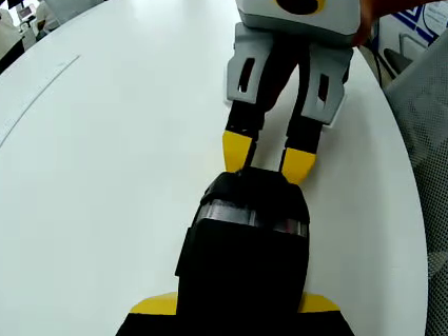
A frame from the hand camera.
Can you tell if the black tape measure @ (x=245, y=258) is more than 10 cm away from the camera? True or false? False.
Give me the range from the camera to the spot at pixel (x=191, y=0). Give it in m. Approx. 0.567 m.
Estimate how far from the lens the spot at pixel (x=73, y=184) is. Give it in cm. Approx. 18.1 cm.
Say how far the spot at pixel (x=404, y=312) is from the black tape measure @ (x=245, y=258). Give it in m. Approx. 0.160 m.
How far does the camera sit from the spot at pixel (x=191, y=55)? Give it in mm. Approx. 306 mm.
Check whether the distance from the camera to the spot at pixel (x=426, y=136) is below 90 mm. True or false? False.
